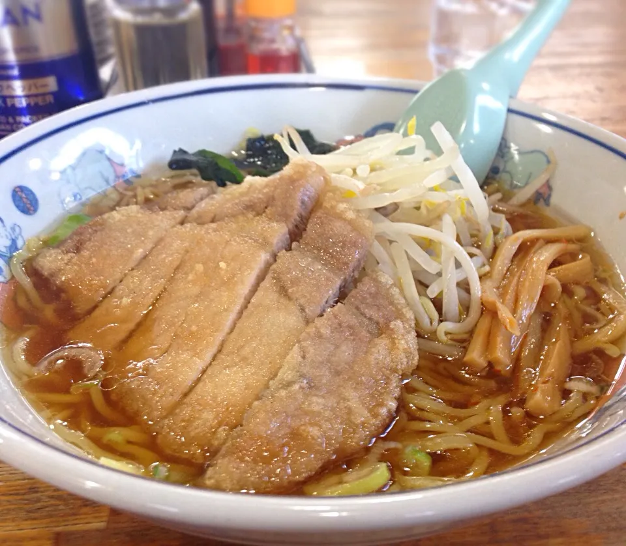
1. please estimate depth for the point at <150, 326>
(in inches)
10.9 inches.
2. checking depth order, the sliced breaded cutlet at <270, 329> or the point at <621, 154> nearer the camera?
Should be the sliced breaded cutlet at <270, 329>.
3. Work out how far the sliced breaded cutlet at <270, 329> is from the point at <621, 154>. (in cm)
~15.8 centimeters
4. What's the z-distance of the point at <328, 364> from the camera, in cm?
The point at <328, 364> sits about 26.1 centimeters away.
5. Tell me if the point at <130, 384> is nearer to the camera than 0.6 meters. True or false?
True.
